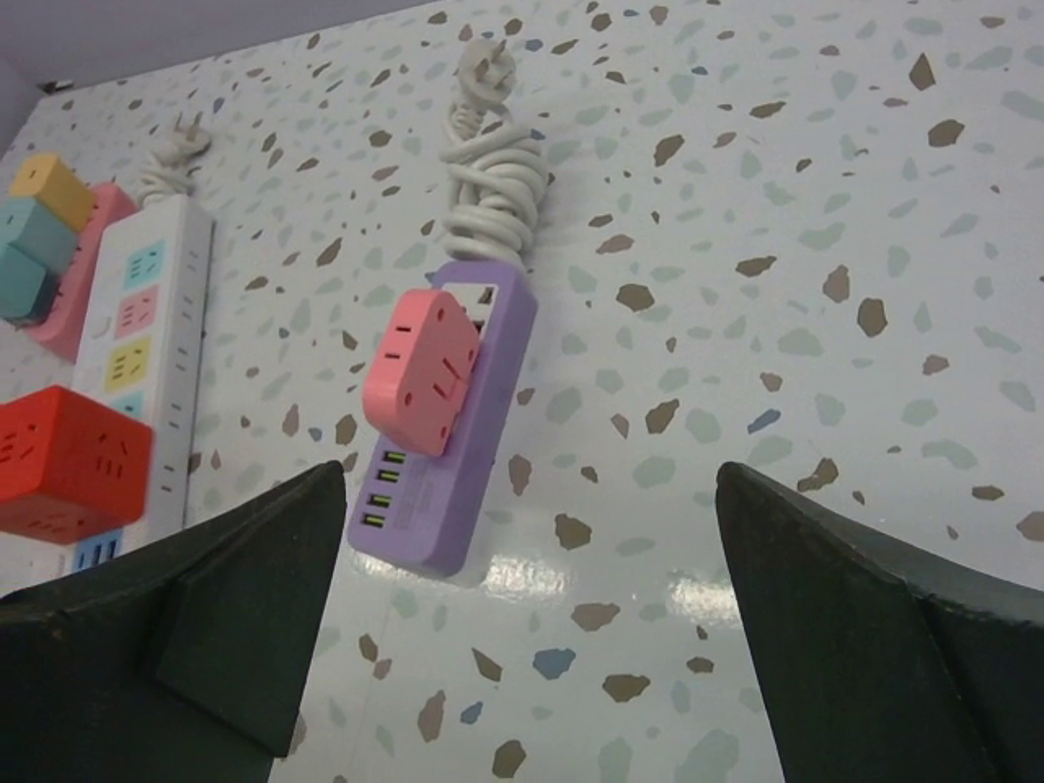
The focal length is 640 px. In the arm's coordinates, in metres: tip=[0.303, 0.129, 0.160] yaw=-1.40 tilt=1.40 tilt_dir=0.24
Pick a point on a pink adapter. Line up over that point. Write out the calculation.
Pink adapter: at (415, 390)
Spot straight below the gripper: (651, 603)
Gap right in the picture ≈ -0.075 m
Gap up in the picture ≈ 0.074 m
Picture right, in the arm's axes = (cos(yaw), sin(yaw)) = (cos(-1.40), sin(-1.40)) = (0.170, -0.985)
Picture up, in the arm's axes = (-sin(yaw), cos(yaw)) = (0.985, 0.170)
Move = gap right × picture right + gap up × picture up = -0.075 × (0.170, -0.985) + 0.074 × (0.985, 0.170) = (0.060, 0.086) m
New position = tip + move = (0.303, 0.129) + (0.060, 0.086) = (0.363, 0.215) m
Distance to move = √(0.060² + 0.086²) = 0.105 m
Lined up before the move (within 0.02 m)? 0.105 ≥ 0.02, so no
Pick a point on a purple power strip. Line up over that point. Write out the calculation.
Purple power strip: at (426, 509)
Spot straight below the gripper: (651, 603)
Gap right in the picture ≈ -0.091 m
Gap up in the picture ≈ 0.041 m
Picture right, in the arm's axes = (cos(yaw), sin(yaw)) = (cos(-1.40), sin(-1.40)) = (0.170, -0.985)
Picture up, in the arm's axes = (-sin(yaw), cos(yaw)) = (0.985, 0.170)
Move = gap right × picture right + gap up × picture up = -0.091 × (0.170, -0.985) + 0.041 × (0.985, 0.170) = (0.025, 0.097) m
New position = tip + move = (0.303, 0.129) + (0.025, 0.097) = (0.328, 0.226) m
Distance to move = √(0.025² + 0.097²) = 0.100 m
Lined up before the move (within 0.02 m)? 0.100 ≥ 0.02, so no
